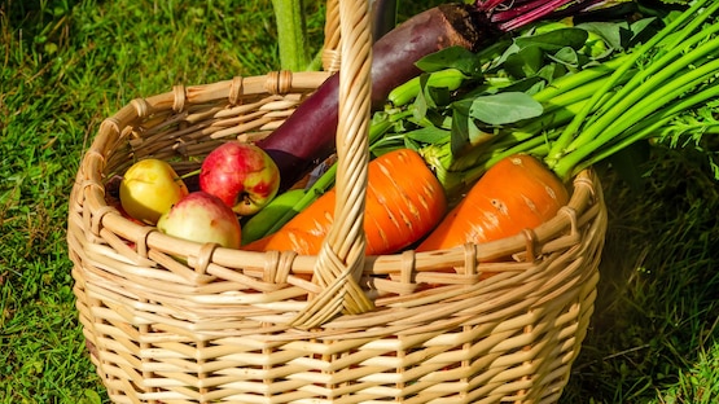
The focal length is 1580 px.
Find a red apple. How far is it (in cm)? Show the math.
Pixel: (202, 220)
Edges: (162, 215), (239, 228)
Apparent span = sqrt((239 - 162)^2 + (228 - 215)^2) = 78 px
True span: about 5.6 cm
Depth = focal length * true span / apparent span = 1580 * 5.6 / 78 = 113.4 cm
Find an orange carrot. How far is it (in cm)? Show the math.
Pixel: (384, 209)
Edges: (249, 250), (441, 185)
Apparent span = sqrt((441 - 249)^2 + (250 - 185)^2) = 203 px
True span: about 14.9 cm
Depth = focal length * true span / apparent span = 1580 * 14.9 / 203 = 116.0 cm
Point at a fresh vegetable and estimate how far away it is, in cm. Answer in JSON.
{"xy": [465, 33], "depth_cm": 123.0}
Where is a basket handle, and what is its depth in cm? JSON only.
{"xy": [349, 150], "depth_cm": 101.4}
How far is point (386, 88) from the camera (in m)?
1.247
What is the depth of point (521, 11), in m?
1.243
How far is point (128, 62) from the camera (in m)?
1.636
